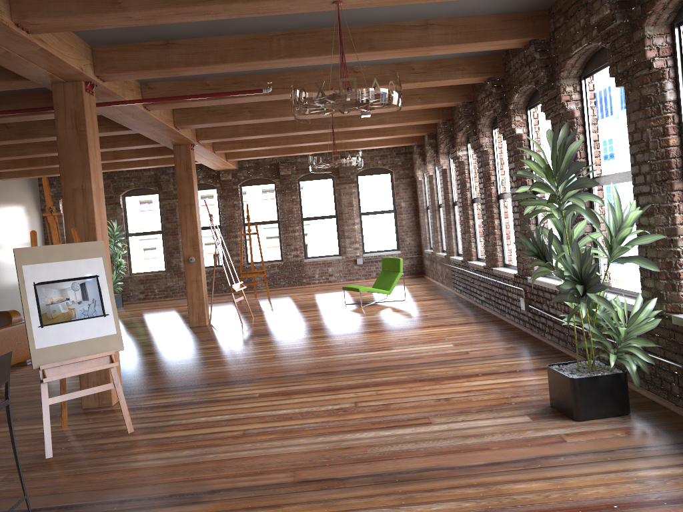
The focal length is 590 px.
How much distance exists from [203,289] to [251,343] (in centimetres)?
223

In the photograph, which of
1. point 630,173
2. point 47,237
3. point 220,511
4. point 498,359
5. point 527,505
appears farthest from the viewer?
point 47,237

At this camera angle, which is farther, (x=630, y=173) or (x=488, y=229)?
(x=488, y=229)

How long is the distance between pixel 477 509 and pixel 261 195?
12464 mm

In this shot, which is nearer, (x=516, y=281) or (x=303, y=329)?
(x=516, y=281)

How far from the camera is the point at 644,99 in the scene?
13.8ft

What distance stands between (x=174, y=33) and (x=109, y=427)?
350 cm

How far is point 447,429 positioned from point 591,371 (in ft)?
3.56

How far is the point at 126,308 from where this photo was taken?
1371 centimetres

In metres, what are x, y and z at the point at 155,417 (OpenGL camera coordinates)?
(-1.62, -1.63, -5.12)

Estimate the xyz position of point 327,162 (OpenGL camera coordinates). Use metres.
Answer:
(-0.20, 0.93, -8.25)

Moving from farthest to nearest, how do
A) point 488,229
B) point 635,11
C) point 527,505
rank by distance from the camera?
point 488,229 > point 635,11 > point 527,505

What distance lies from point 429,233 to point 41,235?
31.2 ft

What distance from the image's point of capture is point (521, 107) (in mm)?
7010

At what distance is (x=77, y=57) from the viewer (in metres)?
5.19

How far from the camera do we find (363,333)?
26.6 feet

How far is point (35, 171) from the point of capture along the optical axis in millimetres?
12768

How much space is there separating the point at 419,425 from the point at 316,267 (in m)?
10.6

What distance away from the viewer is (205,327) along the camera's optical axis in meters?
9.87

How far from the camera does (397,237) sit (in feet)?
49.4

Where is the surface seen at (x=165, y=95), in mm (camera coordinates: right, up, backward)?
(-2087, 1589, -7018)

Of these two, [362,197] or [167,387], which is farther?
[362,197]

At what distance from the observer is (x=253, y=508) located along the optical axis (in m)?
3.27
